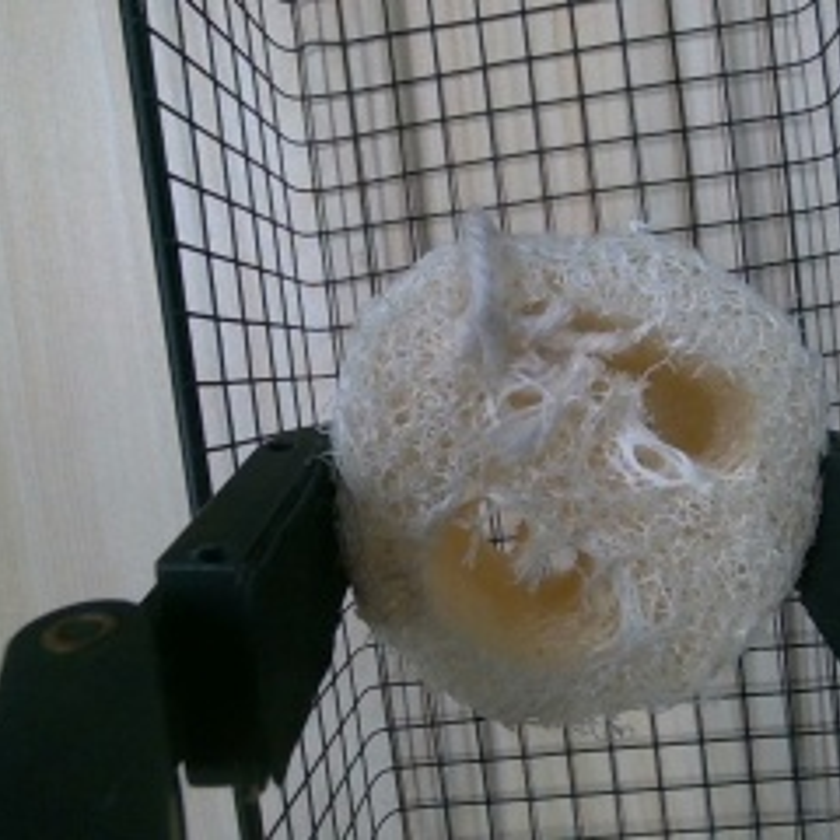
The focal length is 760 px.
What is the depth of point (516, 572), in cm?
7.7
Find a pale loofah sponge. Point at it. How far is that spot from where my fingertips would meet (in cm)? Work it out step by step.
Where the fingertips would meet: pixel (559, 463), depth ~ 11.2 cm
Pale loofah sponge: pixel (579, 418), depth ~ 7.3 cm
Forward = object depth - fingertip depth = 7.3 - 11.2 = -3.9 cm
Right of the fingertips ~ -0.1 cm
Down from the fingertips ~ -0.7 cm
Straight-line distance = sqrt(forward**2 + right**2 + down**2) = sqrt((-3.9)**2 + (-0.1)**2 + (-0.7)**2) = 4.0 cm
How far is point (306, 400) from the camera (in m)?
0.221
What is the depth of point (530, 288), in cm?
7.1
